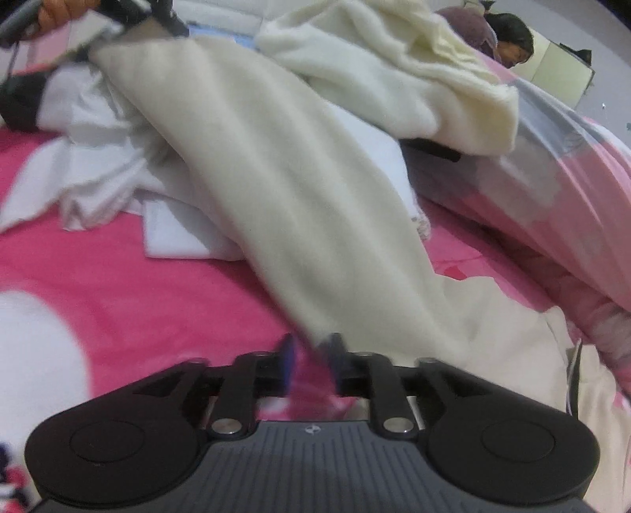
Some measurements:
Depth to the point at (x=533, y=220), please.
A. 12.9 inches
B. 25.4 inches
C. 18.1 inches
A
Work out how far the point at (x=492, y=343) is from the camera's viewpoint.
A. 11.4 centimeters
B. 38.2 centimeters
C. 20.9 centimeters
C
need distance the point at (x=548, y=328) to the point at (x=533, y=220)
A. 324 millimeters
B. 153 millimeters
B
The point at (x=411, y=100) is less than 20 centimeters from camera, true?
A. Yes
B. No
B
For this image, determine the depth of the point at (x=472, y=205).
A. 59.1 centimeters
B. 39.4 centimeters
B
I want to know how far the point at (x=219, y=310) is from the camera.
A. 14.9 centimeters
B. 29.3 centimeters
A
